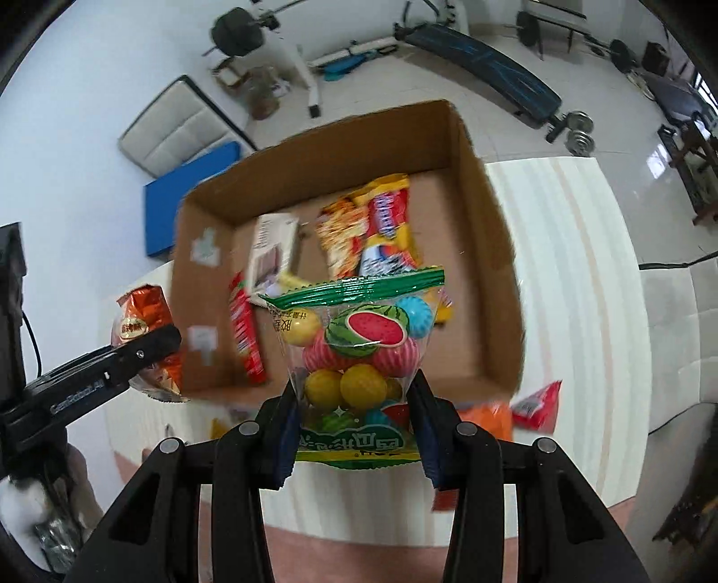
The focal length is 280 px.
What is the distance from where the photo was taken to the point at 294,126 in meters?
1.299

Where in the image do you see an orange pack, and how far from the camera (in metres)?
(489, 417), 0.211 metres

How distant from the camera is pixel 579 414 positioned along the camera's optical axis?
0.656 ft

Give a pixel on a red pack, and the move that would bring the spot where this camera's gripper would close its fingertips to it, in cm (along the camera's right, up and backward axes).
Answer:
(539, 404), offset (16.3, -5.5, -7.1)

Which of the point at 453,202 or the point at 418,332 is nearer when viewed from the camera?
the point at 418,332

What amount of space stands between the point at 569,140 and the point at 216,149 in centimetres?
138.9

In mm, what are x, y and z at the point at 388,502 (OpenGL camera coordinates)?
(34, -224, -251)

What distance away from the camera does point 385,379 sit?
0.293 ft

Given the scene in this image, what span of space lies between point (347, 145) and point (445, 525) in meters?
0.417

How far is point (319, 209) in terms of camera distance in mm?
318

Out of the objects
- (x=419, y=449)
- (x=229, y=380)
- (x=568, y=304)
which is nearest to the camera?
(x=419, y=449)

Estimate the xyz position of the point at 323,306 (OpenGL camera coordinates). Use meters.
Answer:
(-0.011, -0.001, -0.092)

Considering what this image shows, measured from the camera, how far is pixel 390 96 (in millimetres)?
1127

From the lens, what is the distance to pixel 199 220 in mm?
303

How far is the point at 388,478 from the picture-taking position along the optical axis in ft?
0.843

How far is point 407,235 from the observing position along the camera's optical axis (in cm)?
23.8

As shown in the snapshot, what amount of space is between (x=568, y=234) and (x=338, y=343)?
11.27 inches

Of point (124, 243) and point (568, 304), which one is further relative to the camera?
point (124, 243)

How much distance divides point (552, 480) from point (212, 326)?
0.353 metres
